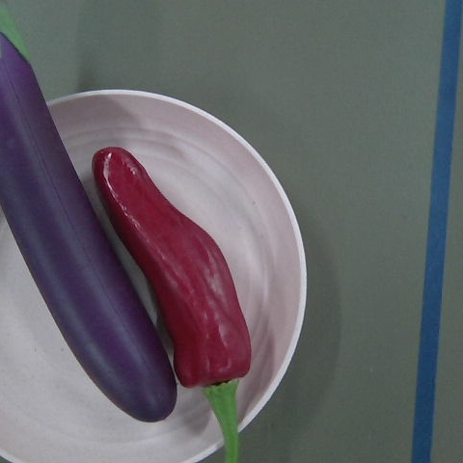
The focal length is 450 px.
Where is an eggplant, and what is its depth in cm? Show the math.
Position in the image: (60, 261)
Endpoints: (10, 227), (85, 192)
Span in pixels = sqrt((85 - 10)^2 + (227 - 192)^2) = 83 px
Actual span ≈ 3.8 cm
Depth = focal length * actual span / span in pixels = 450 * 3.8 / 83 = 20.6 cm
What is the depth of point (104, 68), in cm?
27.2
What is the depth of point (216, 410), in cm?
20.9
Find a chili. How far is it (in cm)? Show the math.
Position in the image: (179, 280)
Endpoints: (159, 309), (232, 279)
Span in pixels = sqrt((232 - 159)^2 + (309 - 279)^2) = 79 px
Actual span ≈ 3.9 cm
Depth = focal length * actual span / span in pixels = 450 * 3.9 / 79 = 22.2 cm
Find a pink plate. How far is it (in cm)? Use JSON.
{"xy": [291, 250], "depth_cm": 22.6}
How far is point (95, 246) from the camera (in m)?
0.21
